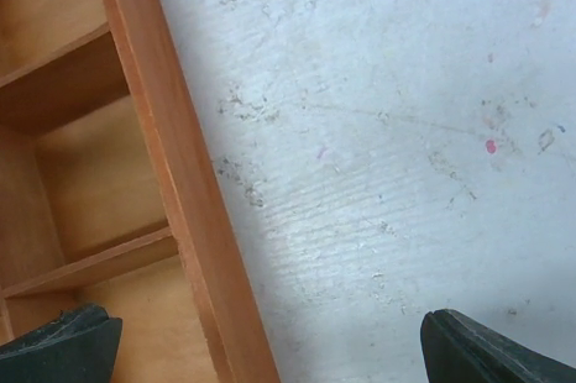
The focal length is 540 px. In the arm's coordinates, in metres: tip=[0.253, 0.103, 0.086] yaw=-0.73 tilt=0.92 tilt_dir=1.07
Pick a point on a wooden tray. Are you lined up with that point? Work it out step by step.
Wooden tray: at (83, 220)
Spot straight below the gripper: (326, 294)
Gap right in the picture ≈ -0.119 m
Gap up in the picture ≈ 0.033 m
Picture right, in the arm's axes = (cos(yaw), sin(yaw)) = (cos(-0.73), sin(-0.73)) = (0.745, -0.667)
Picture up, in the arm's axes = (-sin(yaw), cos(yaw)) = (0.667, 0.745)
Move = gap right · picture right + gap up · picture up = -0.119 · (0.745, -0.667) + 0.033 · (0.667, 0.745) = (-0.067, 0.104) m
New position = tip + move = (0.253, 0.103) + (-0.067, 0.104) = (0.186, 0.207) m
Length of the move = √((-0.067)² + 0.104²) = 0.124 m
Lined up (within 0.02 m)? 0.124 ≥ 0.02, so no
